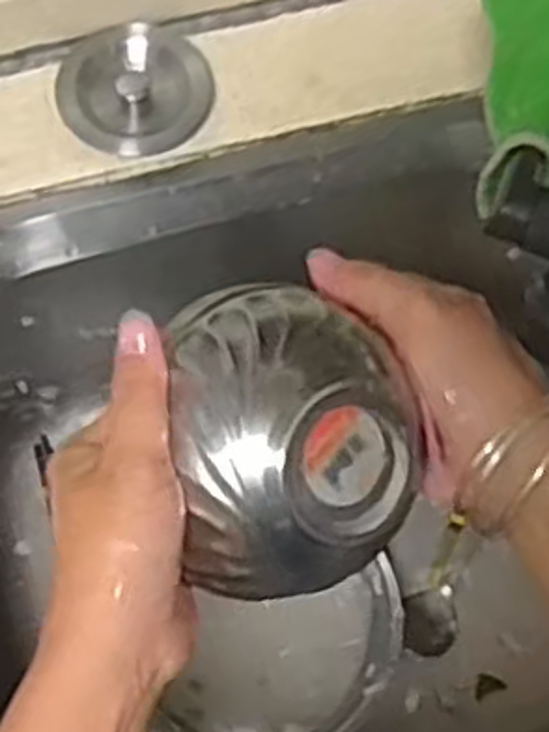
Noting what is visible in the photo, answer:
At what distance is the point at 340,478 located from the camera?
0.397 metres

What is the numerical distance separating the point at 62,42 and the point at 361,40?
176 mm

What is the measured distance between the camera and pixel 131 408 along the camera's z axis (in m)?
0.388

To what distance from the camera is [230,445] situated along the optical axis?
0.386 meters

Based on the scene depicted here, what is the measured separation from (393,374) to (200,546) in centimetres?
9.8

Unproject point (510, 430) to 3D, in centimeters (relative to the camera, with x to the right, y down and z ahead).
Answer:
(8.9, 2.5, 42.6)

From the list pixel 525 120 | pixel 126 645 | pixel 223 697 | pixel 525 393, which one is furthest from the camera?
pixel 223 697

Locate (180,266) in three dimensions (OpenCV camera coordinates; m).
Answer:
(-0.060, -0.063, 0.725)

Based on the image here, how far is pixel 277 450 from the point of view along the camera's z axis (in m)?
0.386

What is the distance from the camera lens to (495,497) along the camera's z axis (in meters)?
0.428

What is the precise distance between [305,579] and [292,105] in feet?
1.110

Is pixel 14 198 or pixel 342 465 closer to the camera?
pixel 342 465

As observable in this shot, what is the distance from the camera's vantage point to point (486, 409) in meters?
0.432

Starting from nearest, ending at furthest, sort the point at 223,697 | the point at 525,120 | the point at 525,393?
the point at 525,393 → the point at 525,120 → the point at 223,697

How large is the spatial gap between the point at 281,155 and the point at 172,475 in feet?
1.015

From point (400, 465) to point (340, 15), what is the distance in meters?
0.378

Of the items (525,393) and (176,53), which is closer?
(525,393)

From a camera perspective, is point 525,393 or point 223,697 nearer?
point 525,393

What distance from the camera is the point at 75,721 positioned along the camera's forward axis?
1.176 ft

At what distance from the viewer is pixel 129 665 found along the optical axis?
1.215ft

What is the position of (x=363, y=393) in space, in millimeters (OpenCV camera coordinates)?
(32, 10, 403)

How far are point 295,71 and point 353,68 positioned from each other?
3.4 centimetres

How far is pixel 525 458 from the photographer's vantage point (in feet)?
1.385
